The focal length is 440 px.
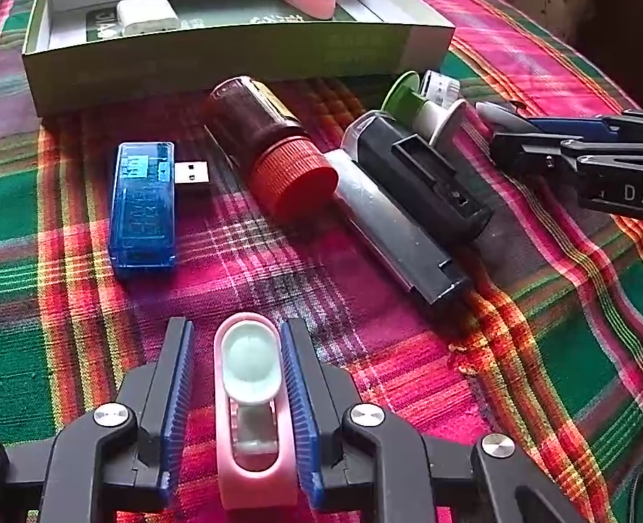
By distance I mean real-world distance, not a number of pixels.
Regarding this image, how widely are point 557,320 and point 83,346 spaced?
0.173 metres

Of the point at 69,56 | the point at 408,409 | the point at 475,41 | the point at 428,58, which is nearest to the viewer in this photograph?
the point at 408,409

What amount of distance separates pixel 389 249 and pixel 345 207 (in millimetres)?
24

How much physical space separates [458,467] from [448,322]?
8.0 cm

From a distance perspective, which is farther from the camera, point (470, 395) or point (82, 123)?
point (82, 123)

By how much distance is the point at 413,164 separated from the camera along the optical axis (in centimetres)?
16.3

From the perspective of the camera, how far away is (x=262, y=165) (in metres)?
0.145

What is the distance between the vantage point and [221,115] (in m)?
0.155

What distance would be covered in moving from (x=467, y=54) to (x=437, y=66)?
0.196ft

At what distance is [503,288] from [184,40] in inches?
6.82

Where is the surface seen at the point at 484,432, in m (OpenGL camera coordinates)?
(0.055, -0.055, -0.128)

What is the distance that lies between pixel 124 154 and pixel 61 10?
20.3cm

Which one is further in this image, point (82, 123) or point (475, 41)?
point (475, 41)

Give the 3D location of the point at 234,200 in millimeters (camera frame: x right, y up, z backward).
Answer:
(-33, 23, -164)

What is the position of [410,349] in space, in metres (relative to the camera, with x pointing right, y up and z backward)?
(0.030, -0.029, -0.141)

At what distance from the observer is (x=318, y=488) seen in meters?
0.069

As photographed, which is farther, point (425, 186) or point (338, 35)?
point (338, 35)

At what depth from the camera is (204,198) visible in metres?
0.161

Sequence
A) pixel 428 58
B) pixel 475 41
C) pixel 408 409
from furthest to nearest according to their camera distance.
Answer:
pixel 475 41 > pixel 428 58 > pixel 408 409

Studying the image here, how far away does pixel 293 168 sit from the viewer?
14.2 centimetres

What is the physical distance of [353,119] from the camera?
210 mm

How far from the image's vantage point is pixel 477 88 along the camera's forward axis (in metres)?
0.260

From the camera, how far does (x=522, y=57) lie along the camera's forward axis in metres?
0.320
